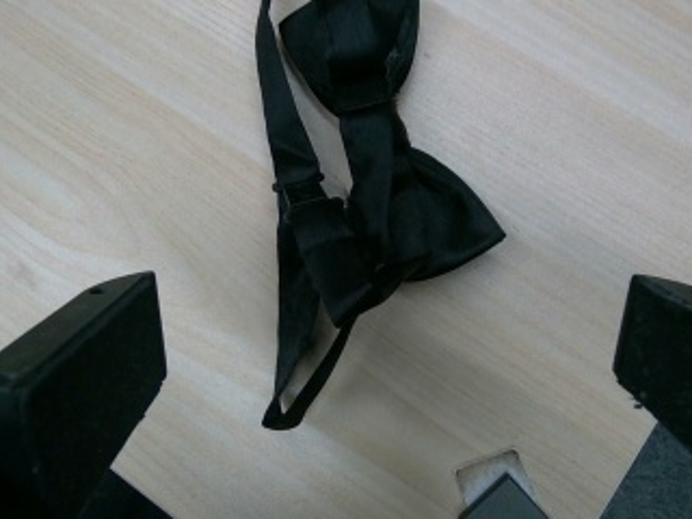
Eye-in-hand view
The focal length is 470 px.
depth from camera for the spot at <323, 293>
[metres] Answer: 0.111 m
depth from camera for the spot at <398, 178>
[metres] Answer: 0.132 m
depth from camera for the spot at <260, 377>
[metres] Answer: 0.149 m
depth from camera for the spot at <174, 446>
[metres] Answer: 0.149 m
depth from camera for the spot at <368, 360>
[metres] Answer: 0.147 m
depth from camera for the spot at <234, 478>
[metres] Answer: 0.146 m
